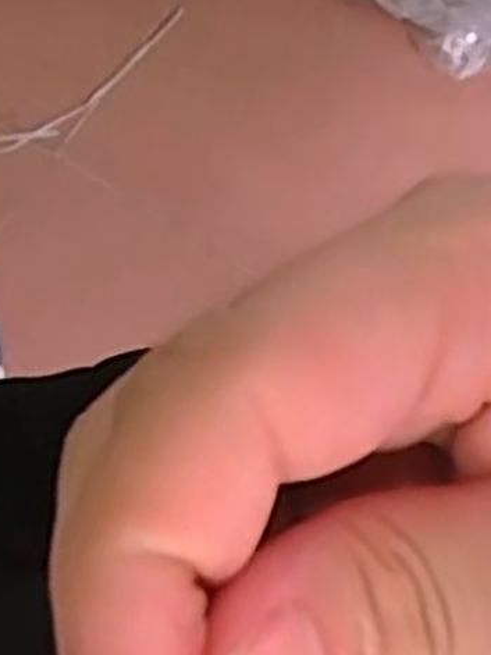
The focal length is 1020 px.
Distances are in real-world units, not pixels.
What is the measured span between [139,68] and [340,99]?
0.208 metres

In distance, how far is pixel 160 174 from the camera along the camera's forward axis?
101.7 cm

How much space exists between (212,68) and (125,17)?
0.352 feet

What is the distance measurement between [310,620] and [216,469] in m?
0.021

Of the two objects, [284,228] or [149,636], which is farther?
[284,228]

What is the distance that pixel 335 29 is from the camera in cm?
104.6

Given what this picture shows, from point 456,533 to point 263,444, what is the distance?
30mm

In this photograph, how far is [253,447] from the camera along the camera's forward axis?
11.2 cm

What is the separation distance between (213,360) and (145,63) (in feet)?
3.179

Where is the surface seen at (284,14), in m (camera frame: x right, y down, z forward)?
(0.041, -0.326, 1.048)

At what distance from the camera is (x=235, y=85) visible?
1034 mm

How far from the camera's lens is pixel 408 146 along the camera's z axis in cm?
101.9

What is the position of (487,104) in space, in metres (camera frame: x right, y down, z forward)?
(0.246, -0.227, 1.033)

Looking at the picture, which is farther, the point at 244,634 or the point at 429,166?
the point at 429,166

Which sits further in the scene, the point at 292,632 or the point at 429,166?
the point at 429,166

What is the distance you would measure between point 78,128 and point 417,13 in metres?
0.359

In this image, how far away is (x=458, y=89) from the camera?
103.4cm

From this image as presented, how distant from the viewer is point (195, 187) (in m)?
1.012

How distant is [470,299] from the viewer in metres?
0.121

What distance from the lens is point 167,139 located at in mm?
1022

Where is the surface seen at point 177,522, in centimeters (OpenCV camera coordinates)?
(-0.7, 2.0, 10.8)
